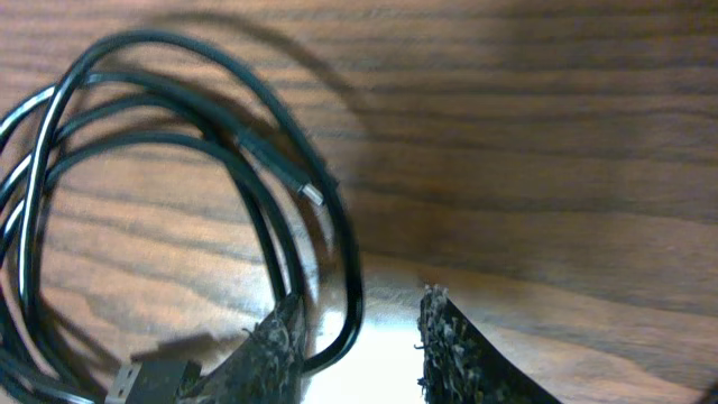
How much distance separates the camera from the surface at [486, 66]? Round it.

0.10 m

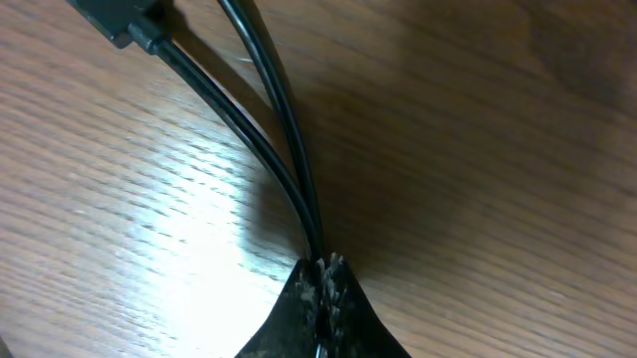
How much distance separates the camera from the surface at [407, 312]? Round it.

0.10 m

